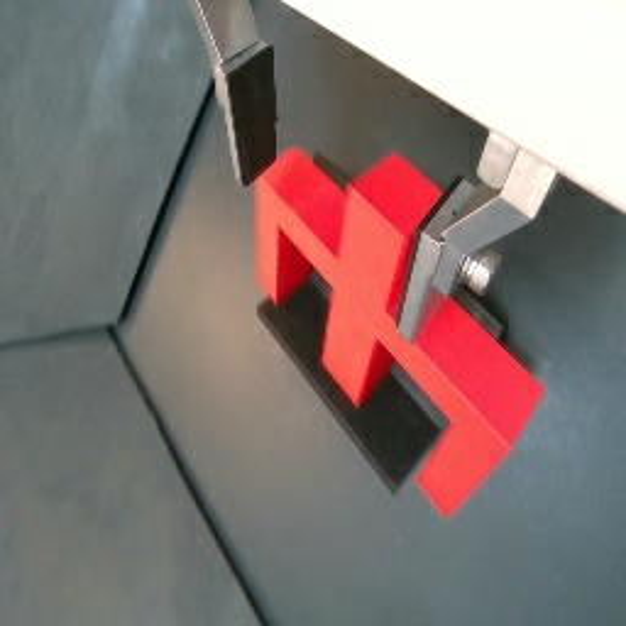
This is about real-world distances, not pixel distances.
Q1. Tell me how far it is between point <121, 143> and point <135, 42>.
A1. About 6.1 cm, straight-line.

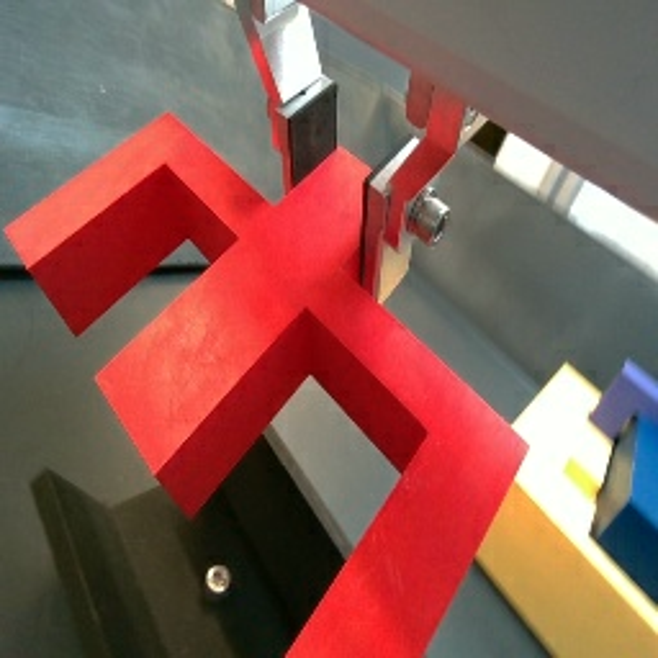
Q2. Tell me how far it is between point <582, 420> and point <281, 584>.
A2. About 28.6 cm, straight-line.

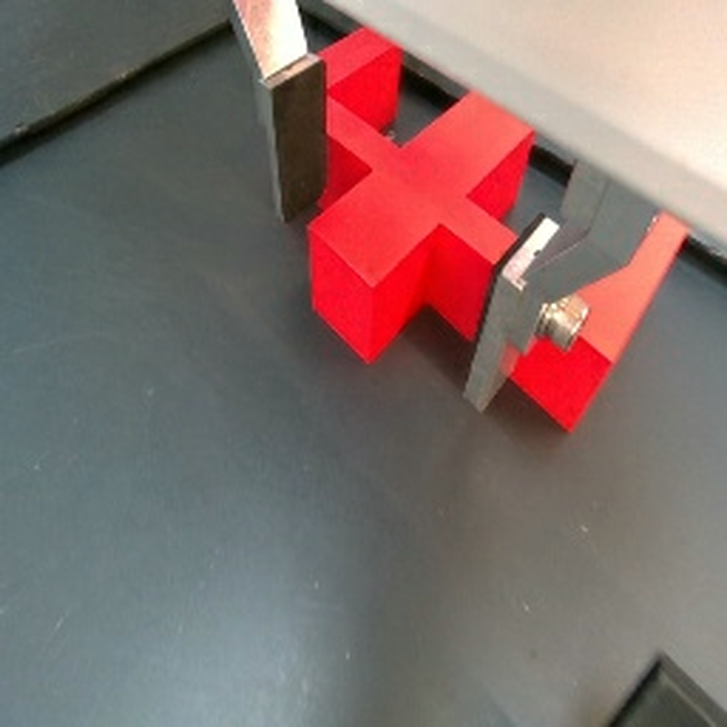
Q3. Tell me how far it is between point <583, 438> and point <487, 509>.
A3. About 4.1 cm, straight-line.

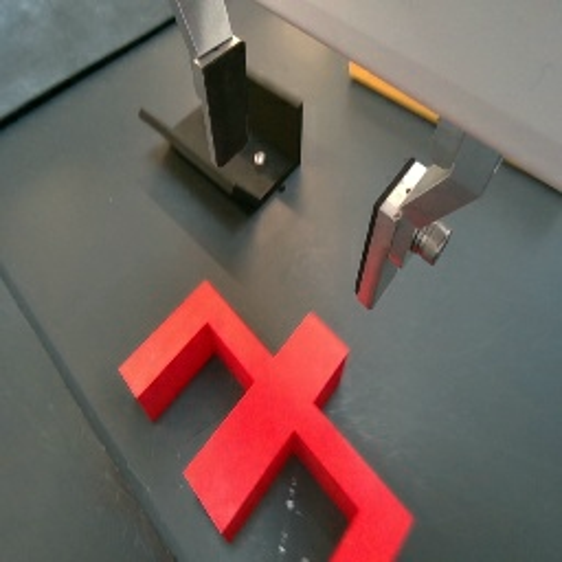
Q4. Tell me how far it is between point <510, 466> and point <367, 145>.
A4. About 22.9 cm, straight-line.

